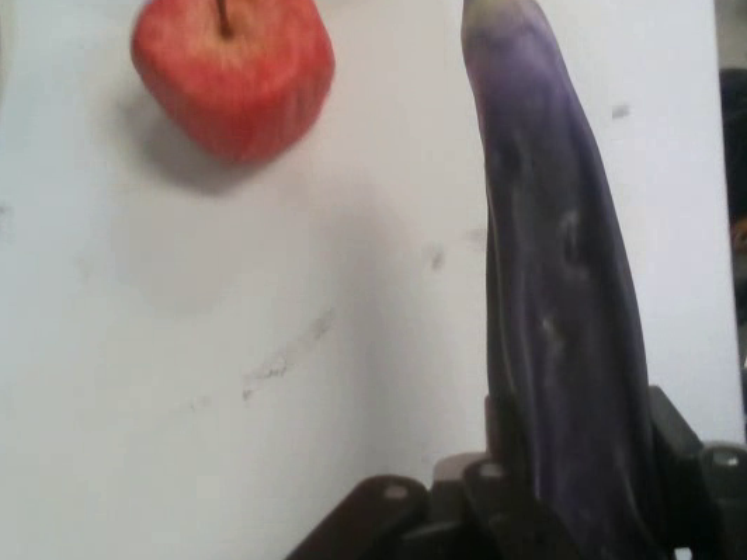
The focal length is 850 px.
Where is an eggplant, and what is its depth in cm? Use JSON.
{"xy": [556, 324], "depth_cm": 16.3}
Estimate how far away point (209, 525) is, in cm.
32.5
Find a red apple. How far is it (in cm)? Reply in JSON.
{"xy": [232, 54], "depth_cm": 30.5}
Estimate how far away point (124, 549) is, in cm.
32.1
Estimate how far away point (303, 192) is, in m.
0.358
